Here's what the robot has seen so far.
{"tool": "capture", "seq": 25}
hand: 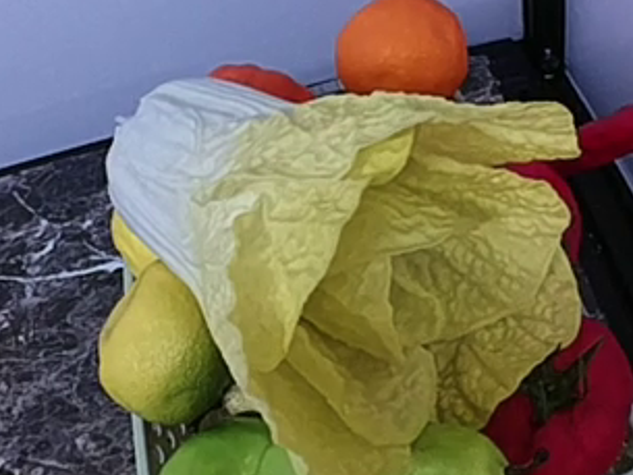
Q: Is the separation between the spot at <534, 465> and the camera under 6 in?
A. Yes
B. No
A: B
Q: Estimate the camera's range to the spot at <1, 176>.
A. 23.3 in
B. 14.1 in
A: A
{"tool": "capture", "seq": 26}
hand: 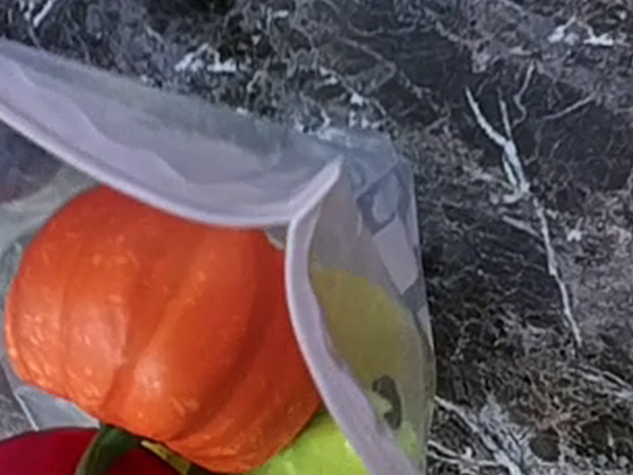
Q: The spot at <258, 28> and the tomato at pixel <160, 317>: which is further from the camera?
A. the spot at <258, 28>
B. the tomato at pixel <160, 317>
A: A
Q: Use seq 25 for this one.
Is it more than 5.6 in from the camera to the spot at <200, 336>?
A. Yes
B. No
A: A
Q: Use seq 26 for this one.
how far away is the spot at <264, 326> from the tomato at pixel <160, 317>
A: 0.9 in
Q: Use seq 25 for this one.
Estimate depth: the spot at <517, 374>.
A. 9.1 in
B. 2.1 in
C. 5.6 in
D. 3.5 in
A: A
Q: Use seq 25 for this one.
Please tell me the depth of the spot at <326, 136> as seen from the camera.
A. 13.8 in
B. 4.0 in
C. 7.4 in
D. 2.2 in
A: C
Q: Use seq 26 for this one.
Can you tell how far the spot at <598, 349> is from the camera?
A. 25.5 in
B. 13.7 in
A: B
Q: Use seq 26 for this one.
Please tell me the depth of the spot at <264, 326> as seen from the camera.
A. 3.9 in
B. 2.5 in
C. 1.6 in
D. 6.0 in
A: D
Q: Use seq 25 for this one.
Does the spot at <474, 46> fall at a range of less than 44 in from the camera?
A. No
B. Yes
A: B
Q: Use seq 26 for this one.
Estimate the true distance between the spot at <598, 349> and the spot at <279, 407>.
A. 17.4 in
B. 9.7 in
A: B
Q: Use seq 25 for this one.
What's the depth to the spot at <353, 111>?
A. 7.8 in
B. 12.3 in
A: A
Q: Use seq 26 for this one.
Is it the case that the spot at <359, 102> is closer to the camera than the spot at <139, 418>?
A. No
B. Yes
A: A
